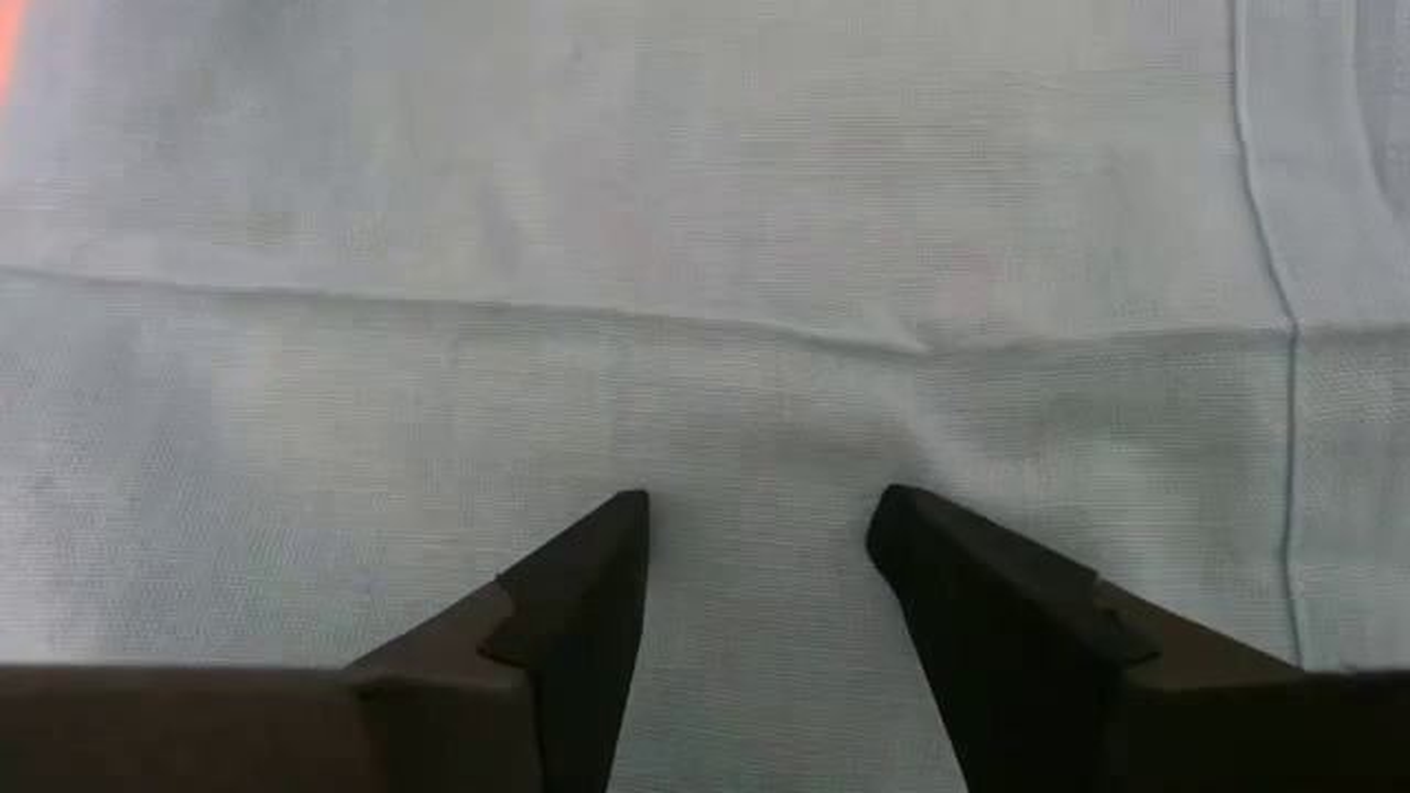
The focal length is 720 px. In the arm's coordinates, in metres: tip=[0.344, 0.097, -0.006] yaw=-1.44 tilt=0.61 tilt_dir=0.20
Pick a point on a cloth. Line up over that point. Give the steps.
Cloth: at (468, 263)
Going straight down, the gripper lands at: (776, 528)
Gap right in the picture ≈ -0.051 m
Gap up in the picture ≈ 0.044 m
Picture right, in the arm's axes = (cos(yaw), sin(yaw)) = (cos(-1.44), sin(-1.44)) = (0.130, -0.991)
Picture up, in the arm's axes = (-sin(yaw), cos(yaw)) = (0.991, 0.130)
Move = gap right × picture right + gap up × picture up = -0.051 × (0.130, -0.991) + 0.044 × (0.991, 0.130) = (0.037, 0.056) m
Target = tip + move = (0.344, 0.097) + (0.037, 0.056) = (0.381, 0.153) m
Distance to move = √(0.037² + 0.056²) = 0.067 m
Already lined up (within 0.02 m)? 0.067 ≥ 0.02, so no
